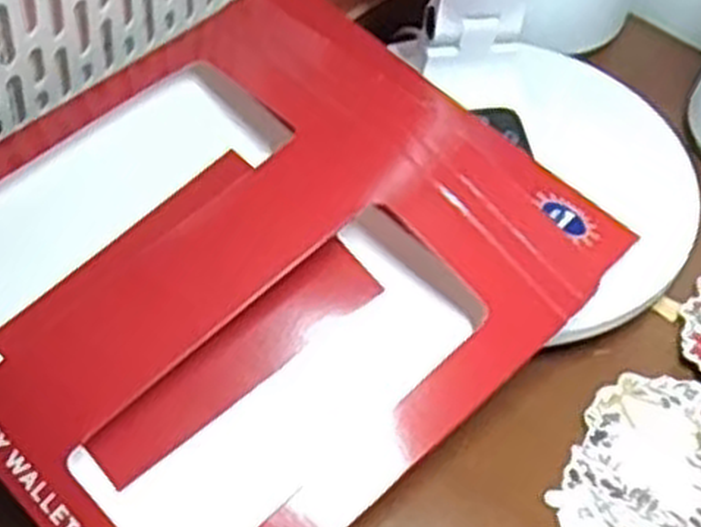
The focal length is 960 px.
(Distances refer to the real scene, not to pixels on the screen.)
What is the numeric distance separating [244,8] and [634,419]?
23.6 centimetres

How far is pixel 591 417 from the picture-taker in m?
0.367

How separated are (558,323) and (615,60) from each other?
0.227m

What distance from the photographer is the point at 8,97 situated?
0.371 metres

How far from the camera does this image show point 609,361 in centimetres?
38.8

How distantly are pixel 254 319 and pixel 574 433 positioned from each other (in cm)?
12.7

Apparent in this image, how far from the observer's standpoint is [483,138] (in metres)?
0.407

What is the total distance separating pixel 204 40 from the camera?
1.384 ft

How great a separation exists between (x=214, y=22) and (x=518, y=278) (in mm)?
177

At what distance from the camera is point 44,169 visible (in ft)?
1.161

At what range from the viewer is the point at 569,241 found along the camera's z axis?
0.372m

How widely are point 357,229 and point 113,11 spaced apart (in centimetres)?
14.0

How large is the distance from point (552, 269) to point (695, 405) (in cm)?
7.8

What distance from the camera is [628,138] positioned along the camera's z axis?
1.418 feet

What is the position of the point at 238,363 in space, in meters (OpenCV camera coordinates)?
(-0.039, 0.035, 0.328)

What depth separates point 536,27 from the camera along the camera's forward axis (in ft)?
1.551

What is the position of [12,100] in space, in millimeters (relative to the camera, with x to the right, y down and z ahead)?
(-134, -65, 373)

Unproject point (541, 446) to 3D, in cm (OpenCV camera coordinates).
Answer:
(6.9, 6.7, 35.6)
